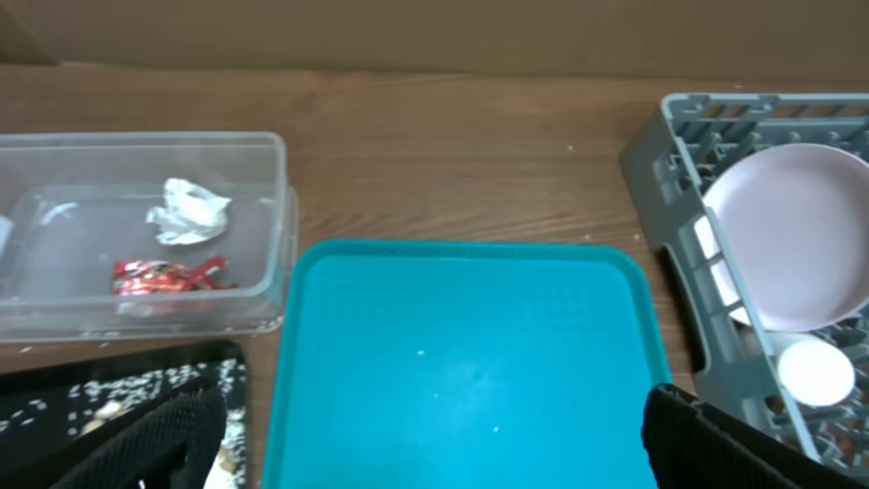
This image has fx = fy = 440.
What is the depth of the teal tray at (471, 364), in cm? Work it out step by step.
Real span: about 41.1 cm
Edge pixels: (279, 364), (666, 364)
Apparent span = 666 - 279 = 387 px
Depth = focal length * real span / apparent span = 440 * 41.1 / 387 = 46.7 cm
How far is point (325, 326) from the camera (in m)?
0.477
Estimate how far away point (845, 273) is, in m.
0.468
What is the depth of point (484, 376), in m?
0.466
